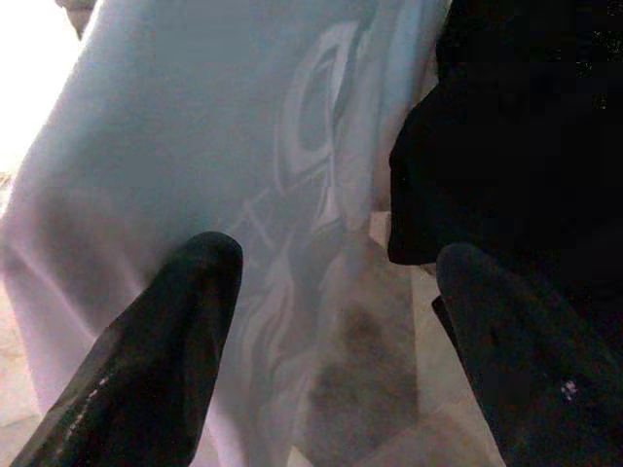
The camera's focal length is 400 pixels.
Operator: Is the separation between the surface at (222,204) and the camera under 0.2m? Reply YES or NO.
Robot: YES
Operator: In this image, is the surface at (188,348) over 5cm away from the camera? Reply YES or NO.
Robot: YES
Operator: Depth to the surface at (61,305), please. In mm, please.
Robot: It's roughly 81mm from the lens.
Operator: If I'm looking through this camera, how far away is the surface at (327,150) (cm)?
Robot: The surface at (327,150) sits about 21.6cm away.
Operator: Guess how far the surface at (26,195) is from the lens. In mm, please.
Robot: 68mm.
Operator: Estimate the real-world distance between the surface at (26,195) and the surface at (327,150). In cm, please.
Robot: Approximately 16.3cm.
